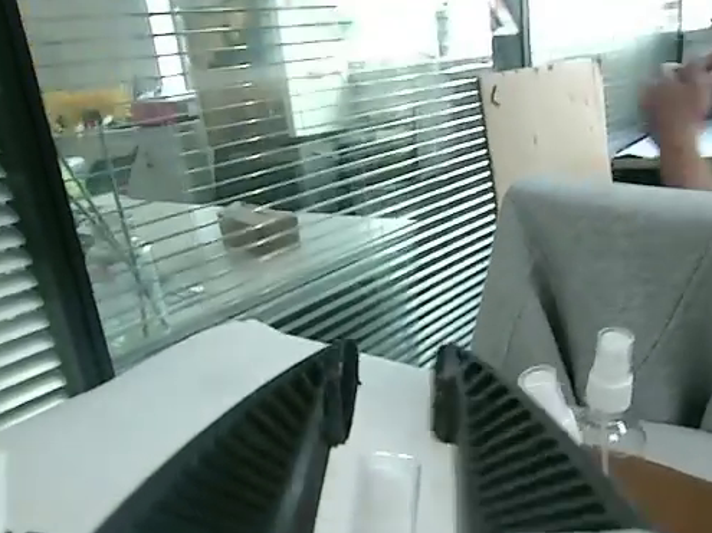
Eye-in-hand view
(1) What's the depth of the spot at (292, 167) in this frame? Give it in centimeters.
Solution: About 89.6 cm.
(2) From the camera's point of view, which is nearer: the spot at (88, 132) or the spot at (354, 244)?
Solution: The spot at (88, 132).
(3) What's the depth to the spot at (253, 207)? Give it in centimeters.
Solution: About 85.8 cm.
